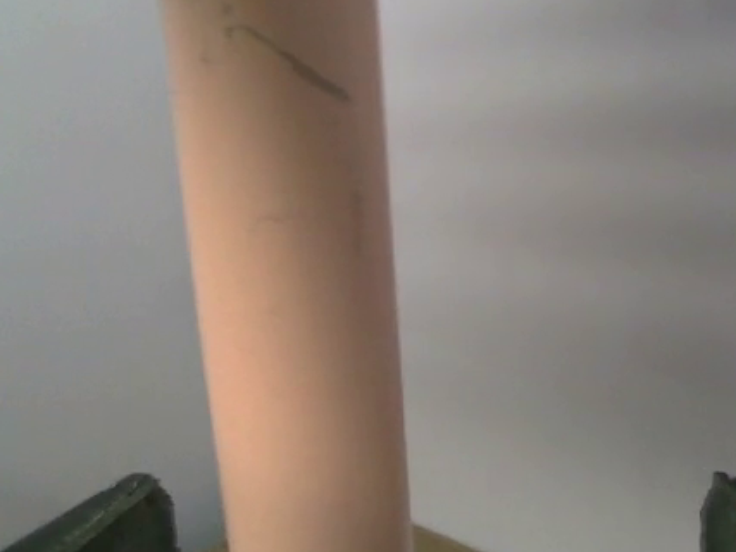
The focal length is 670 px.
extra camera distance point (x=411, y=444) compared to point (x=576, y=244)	16.5 centimetres
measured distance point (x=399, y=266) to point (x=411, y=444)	17.6 centimetres
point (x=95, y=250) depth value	62.6 centimetres
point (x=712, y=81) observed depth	40.2 centimetres
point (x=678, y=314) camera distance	44.6 centimetres
